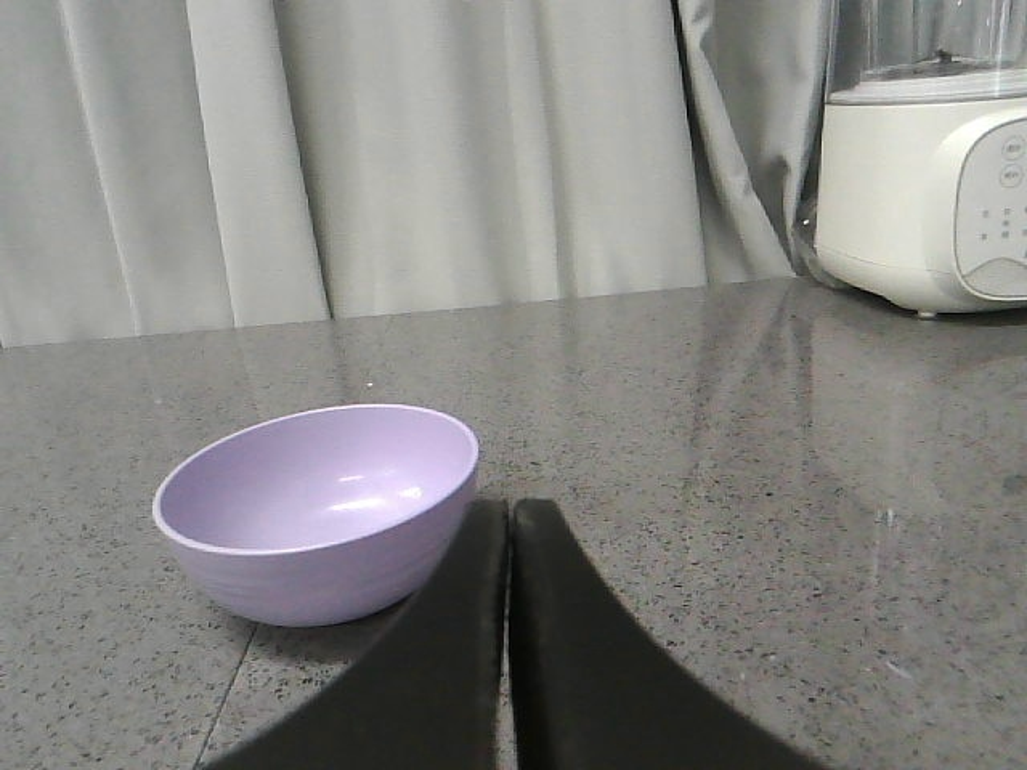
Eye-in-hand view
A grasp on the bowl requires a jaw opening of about 11.5 centimetres.
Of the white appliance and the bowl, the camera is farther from the white appliance.
